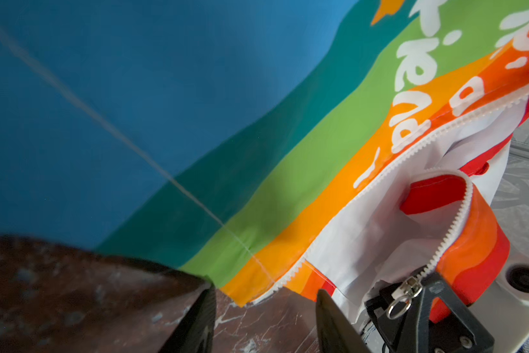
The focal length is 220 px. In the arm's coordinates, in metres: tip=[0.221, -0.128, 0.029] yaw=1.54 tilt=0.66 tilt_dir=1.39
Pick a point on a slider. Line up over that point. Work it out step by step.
Slider: pixel (410, 283)
Going straight down, the gripper lands at: (239, 270)
Offset right in the picture ~ 0.105 m
Offset up in the picture ~ -0.045 m
Picture right, in the arm's axes = (cos(yaw), sin(yaw)) = (cos(1.54), sin(1.54)) = (0.031, 1.000)
Picture up, in the arm's axes = (-sin(yaw), cos(yaw)) = (-1.000, 0.031)
Move = offset right * picture right + offset up * picture up = 0.105 * (0.031, 1.000) + (-0.045) * (-1.000, 0.031) = (0.048, 0.104) m
Target = tip + move = (0.221, -0.128) + (0.048, 0.104) = (0.269, -0.024) m
Length of the move = sqrt(0.048**2 + 0.104**2) = 0.115 m
Already lined up (within 0.02 m)? 0.115 >= 0.02, so no
